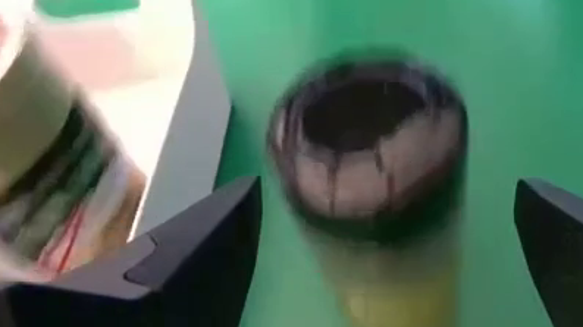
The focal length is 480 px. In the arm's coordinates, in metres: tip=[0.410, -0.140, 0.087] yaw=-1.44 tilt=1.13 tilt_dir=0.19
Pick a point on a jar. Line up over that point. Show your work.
Jar: pixel (367, 164)
Spot straight below the gripper: (377, 199)
Gap right in the picture: about -0.001 m
Gap up in the picture: about 0.000 m
Picture right, in the arm's axes = (cos(yaw), sin(yaw)) = (cos(-1.44), sin(-1.44)) = (0.130, -0.991)
Picture up, in the arm's axes = (-sin(yaw), cos(yaw)) = (0.991, 0.130)
Move = gap right * picture right + gap up * picture up = -0.001 * (0.130, -0.991) + 0.000 * (0.991, 0.130) = (0.000, 0.001) m
Target = tip + move = (0.410, -0.140) + (0.000, 0.001) = (0.410, -0.139) m
Length of the move = sqrt(0.000^2 + 0.001^2) = 0.001 m
Lined up already (within 0.02 m)? 0.001 < 0.02, so yes
